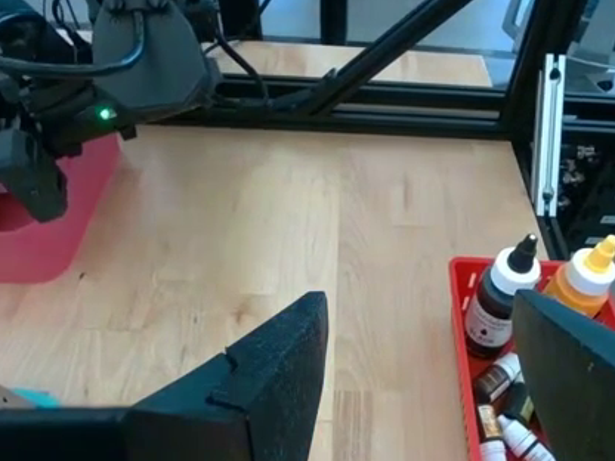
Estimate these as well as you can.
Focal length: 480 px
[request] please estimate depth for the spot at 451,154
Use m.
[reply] It's about 0.49 m away.
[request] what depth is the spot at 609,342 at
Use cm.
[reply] Looks like 7 cm.
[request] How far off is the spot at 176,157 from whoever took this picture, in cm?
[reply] 49 cm or so.
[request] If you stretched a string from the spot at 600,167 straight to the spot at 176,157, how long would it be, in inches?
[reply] approx 18 in
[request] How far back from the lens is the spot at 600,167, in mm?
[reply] 512 mm.
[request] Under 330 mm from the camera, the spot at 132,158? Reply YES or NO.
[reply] NO
